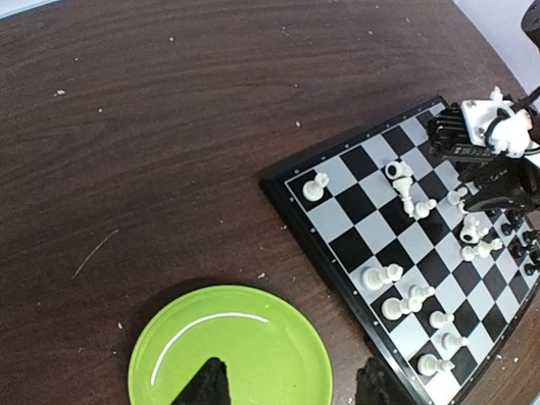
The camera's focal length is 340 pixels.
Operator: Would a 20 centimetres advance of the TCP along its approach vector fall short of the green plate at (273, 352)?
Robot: no
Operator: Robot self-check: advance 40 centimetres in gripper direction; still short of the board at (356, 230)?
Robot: no
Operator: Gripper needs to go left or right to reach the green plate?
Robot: left
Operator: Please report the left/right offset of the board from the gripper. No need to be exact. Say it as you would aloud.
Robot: right: six centimetres
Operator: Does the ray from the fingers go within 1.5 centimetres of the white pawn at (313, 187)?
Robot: no
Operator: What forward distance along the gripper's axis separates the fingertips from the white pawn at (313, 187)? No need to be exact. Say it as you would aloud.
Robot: twenty-one centimetres
